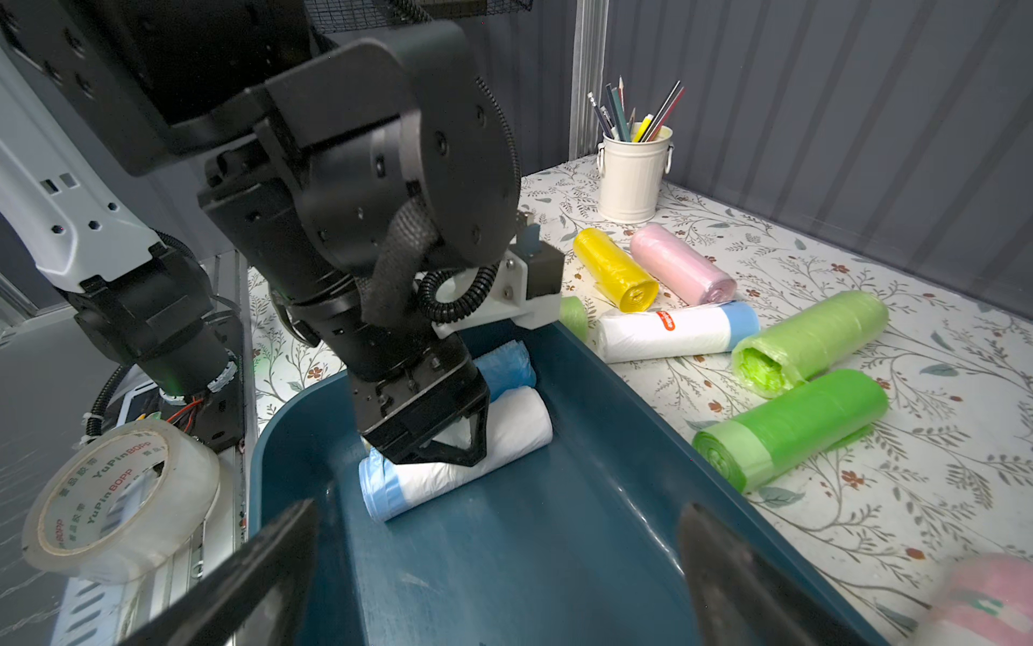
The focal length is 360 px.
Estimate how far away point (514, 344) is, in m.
0.316
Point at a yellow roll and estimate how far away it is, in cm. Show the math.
Location: (625, 283)
Opposite edges: (597, 287), (628, 255)
Apparent size = sqrt((628 - 597)**2 + (287 - 255)**2) = 45 px
True size ~ 5.0 cm
Depth = focal length * true size / apparent size = 360 * 5.0 / 45 = 40.0 cm
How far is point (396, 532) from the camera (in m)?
0.268
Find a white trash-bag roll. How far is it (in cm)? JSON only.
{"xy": [400, 487], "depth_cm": 25.6}
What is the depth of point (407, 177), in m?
0.096
